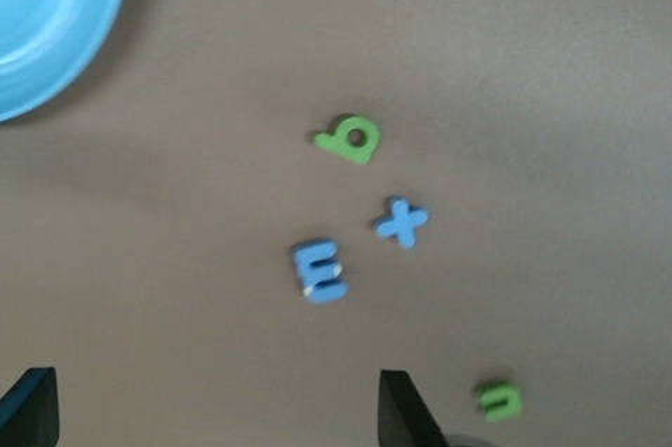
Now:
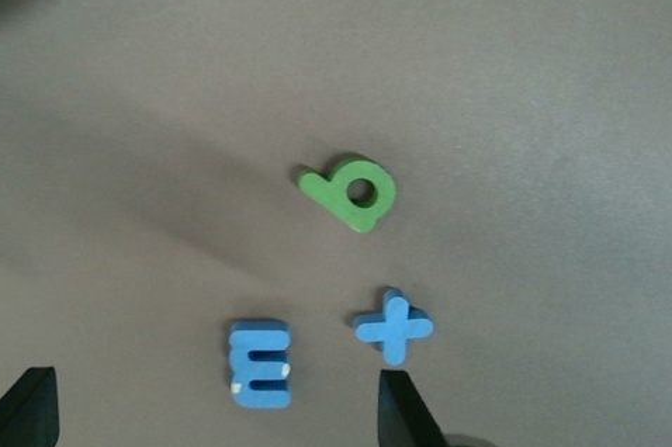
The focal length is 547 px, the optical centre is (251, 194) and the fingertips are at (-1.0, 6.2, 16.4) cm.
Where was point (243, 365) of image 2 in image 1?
[308, 274]
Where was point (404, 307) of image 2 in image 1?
[404, 206]
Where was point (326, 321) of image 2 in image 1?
[356, 229]
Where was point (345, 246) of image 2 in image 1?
[355, 176]
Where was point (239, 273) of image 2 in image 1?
[290, 213]
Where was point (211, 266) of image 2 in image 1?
[270, 213]
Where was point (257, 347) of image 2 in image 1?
[315, 259]
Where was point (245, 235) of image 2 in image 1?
[287, 186]
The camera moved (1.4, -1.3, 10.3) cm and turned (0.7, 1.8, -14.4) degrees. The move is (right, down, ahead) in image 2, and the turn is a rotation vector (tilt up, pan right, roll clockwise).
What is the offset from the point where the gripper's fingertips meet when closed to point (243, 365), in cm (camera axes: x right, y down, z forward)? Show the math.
Same point in image 1: (308, 274)
Lens distortion: small
Corrected for the turn = (308, 274) rotated by (-0.7, -1.8, 14.4) degrees = (268, 290)
Disparity in y = 290 - 365 = -75 px
Pixels from centre = 290 - 194 = 96 px
Depth = (focal length · move down - pixels from centre · move ahead) / disparity = (547 · (-1.3) - 96 · 10.3) / (-75) = (-711.1 - 988.8) / (-75) = -1699.9 / (-75) = 22.7 cm
Right of the camera = (x - centre x) · depth / focal length = (243 - 251) · 22.7 / 547 = -0.3 cm
Down from the camera = (y - centre y) · depth / focal length = (365 - 194) · 22.7 / 547 = 7.1 cm
Offset = (right, down, depth) - fingertips = (-0.3, 7.1, 22.7) - (-1.0, 6.2, 16.4) = (0.7, 0.9, 6.3) cm
Would the fingertips close on that exact spot? no
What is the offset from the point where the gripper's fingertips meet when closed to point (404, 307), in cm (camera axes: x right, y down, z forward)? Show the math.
Same point in image 1: (404, 206)
Lens distortion: small
Corrected for the turn = (404, 206) rotated by (-0.7, -1.8, 14.4) degrees = (377, 248)
Disparity in y = 248 - 307 = -59 px
Pixels from centre = 248 - 194 = 54 px
Depth = (focal length · move down - pixels from centre · move ahead) / disparity = (547 · (-1.3) - 54 · 10.3) / (-59) = (-711.1 - 556.2) / (-59) = -1267.3 / (-59) = 21.5 cm
Right of the camera = (x - centre x) · depth / focal length = (404 - 251) · 21.5 / 547 = 6.0 cm
Down from the camera = (y - centre y) · depth / focal length = (307 - 194) · 21.5 / 547 = 4.4 cm
Offset = (right, down, depth) - fingertips = (6.0, 4.4, 21.5) - (-1.0, 6.2, 16.4) = (7.0, -1.8, 5.1) cm
Would the fingertips close on that exact spot? no
